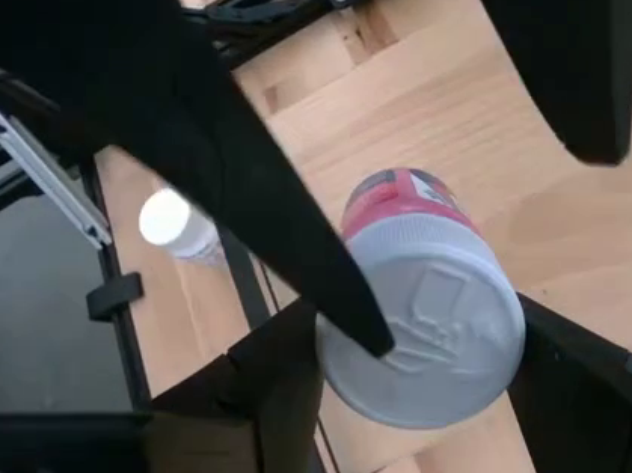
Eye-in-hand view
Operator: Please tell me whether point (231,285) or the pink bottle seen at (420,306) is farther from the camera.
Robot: The farther one is point (231,285).
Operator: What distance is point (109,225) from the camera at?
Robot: Estimated at 517 millimetres.
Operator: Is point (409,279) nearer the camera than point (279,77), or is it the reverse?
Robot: Point (409,279), by the look of it.
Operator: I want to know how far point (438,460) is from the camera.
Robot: Point (438,460) sits about 343 millimetres away.
